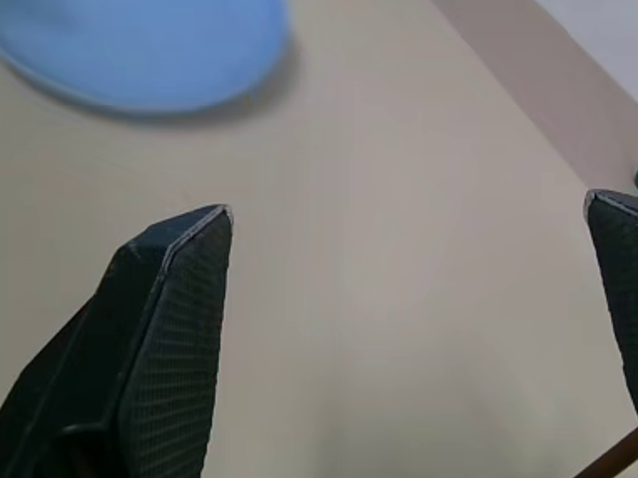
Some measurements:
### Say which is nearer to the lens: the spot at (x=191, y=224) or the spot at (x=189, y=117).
spot at (x=191, y=224)

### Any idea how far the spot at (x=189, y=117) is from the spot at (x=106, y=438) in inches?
13.1

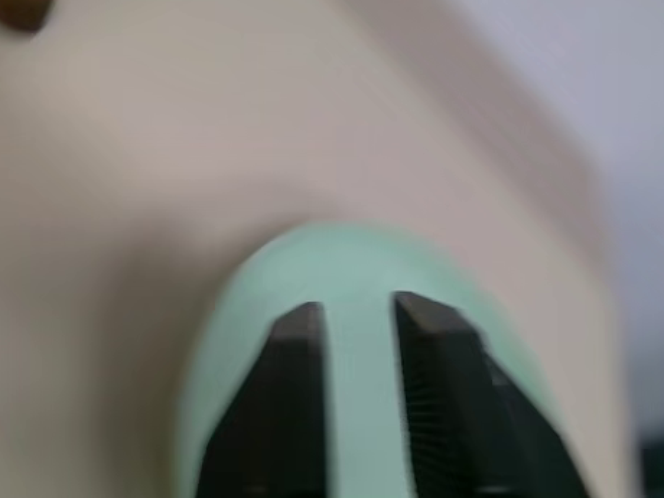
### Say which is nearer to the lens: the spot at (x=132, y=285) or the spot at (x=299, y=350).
spot at (x=299, y=350)

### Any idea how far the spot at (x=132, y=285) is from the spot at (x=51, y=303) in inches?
1.0

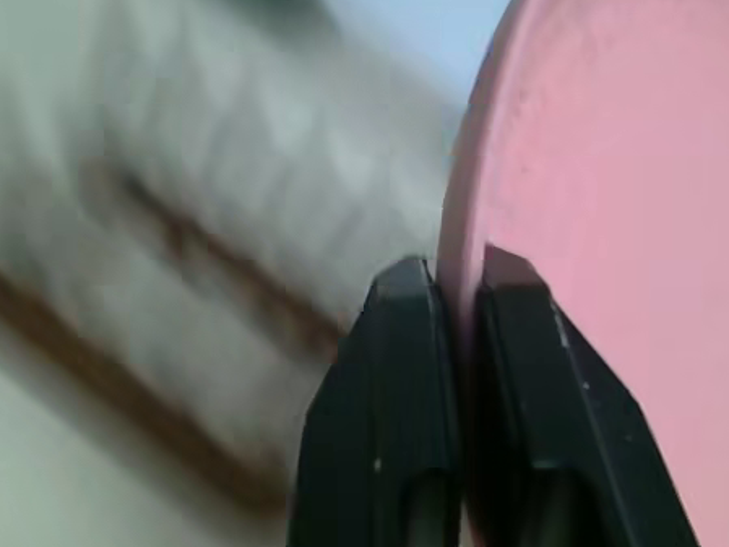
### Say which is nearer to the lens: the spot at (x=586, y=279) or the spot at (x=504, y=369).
spot at (x=504, y=369)

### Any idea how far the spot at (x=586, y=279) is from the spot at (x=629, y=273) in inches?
0.5

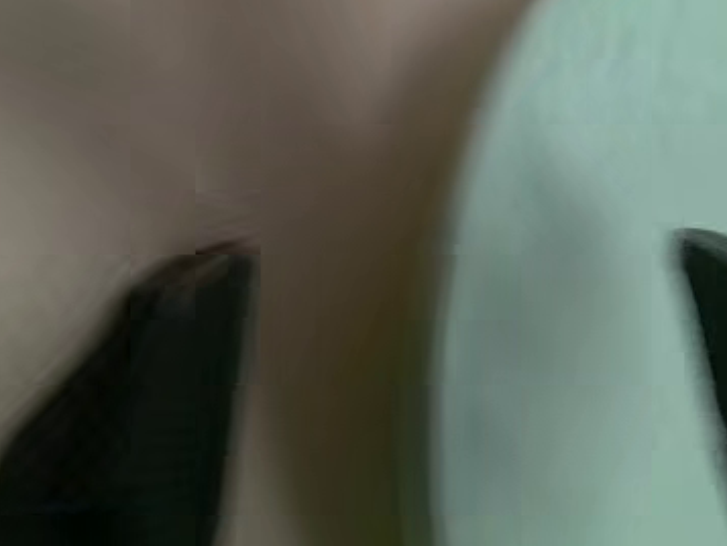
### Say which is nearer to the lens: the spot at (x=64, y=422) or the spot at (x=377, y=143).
spot at (x=64, y=422)

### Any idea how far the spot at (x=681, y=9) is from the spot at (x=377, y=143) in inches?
3.1

